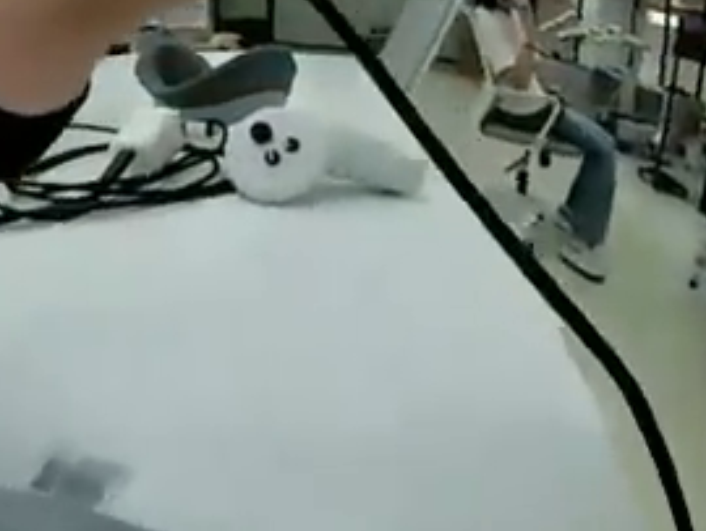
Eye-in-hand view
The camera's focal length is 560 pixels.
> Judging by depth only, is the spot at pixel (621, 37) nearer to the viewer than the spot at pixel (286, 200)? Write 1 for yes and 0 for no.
0
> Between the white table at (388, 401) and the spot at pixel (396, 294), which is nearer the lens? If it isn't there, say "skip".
The nearer one is the white table at (388, 401).
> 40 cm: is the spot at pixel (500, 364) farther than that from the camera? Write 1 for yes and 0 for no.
0
